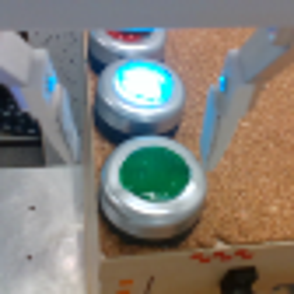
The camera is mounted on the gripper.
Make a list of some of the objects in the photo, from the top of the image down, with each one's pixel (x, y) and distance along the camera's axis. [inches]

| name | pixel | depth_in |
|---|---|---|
| glowing blue button | [141, 82] | 10.7 |
| green push button | [152, 173] | 9.0 |
| black knob | [236, 281] | 11.4 |

